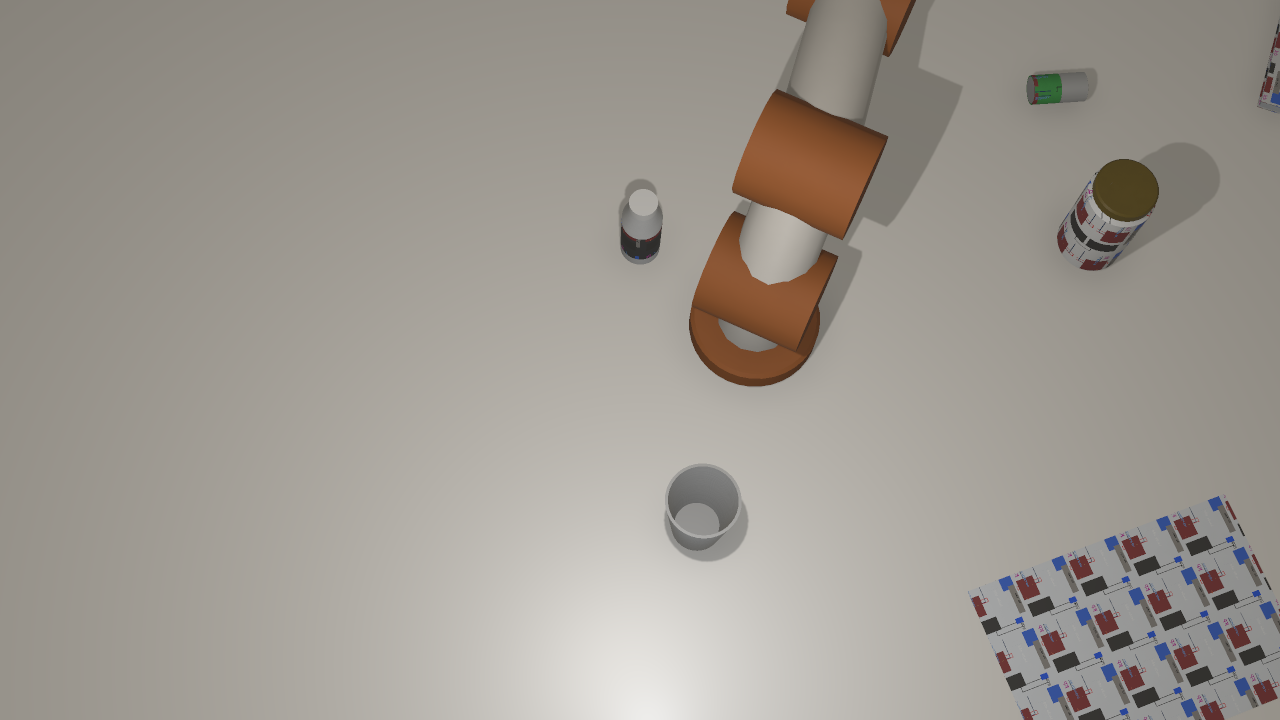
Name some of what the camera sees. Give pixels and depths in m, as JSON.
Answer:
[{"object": "battery", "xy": [1057, 88], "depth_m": 1.937}, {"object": "bottle", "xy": [641, 227], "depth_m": 1.801}]

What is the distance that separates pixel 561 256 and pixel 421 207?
0.164 metres

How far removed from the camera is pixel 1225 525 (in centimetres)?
181.5

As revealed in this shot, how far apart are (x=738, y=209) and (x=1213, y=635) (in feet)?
2.193

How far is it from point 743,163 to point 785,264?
0.124m

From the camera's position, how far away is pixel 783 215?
5.353 ft

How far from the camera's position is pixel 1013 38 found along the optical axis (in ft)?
6.533

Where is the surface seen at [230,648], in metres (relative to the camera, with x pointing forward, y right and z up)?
(1.743, -0.411, -0.289)

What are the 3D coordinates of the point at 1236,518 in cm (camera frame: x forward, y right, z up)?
(181.8, 62.4, -16.6)

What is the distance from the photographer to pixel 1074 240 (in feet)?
6.093

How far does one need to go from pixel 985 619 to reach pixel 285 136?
0.916 m

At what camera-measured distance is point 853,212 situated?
5.229ft

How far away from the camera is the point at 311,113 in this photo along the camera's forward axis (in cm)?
193.4

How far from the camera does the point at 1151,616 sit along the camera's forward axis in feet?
5.846

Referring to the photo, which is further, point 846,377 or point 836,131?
point 846,377

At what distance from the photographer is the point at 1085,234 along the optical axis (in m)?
1.829

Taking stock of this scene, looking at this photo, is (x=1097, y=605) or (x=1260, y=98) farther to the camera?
(x=1260, y=98)

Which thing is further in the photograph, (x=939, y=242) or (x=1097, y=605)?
(x=939, y=242)
